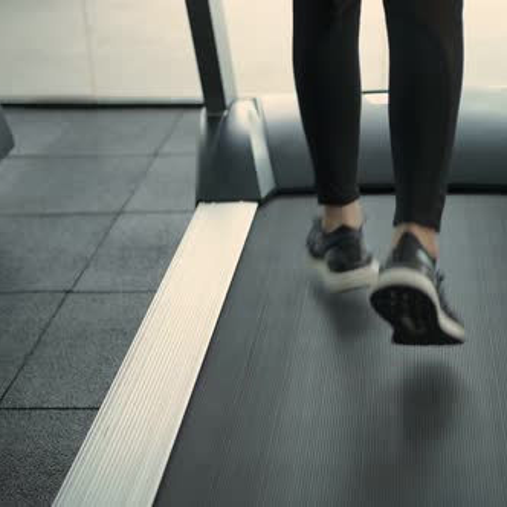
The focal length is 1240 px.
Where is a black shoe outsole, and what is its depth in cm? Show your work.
Pixel: (411, 316)
Opposite edges: (374, 290), (460, 344)
Apparent span = sqrt((460 - 374)**2 + (344 - 290)**2) = 102 px
Physical span ~ 17.0 cm
Depth = focal length * physical span / apparent span = 1240 * 17.0 / 102 = 206.7 cm
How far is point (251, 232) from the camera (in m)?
2.667
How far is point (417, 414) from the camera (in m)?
2.130
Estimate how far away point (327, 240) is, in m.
2.387
